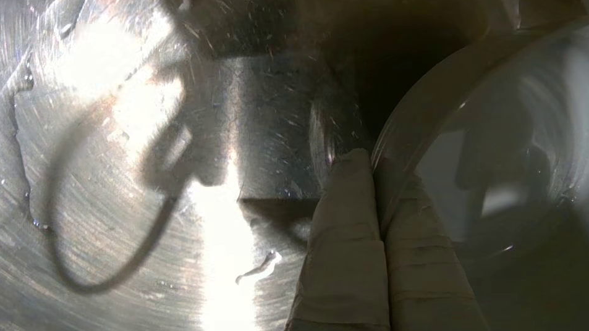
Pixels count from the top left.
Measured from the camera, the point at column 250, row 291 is 7.9 in away.
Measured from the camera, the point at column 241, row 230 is 7.5 in away.
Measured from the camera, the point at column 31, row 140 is 6.5 in away.
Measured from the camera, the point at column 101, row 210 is 7.0 in away.
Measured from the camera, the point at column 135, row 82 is 6.4 in away.
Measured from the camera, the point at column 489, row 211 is 6.9 in away.
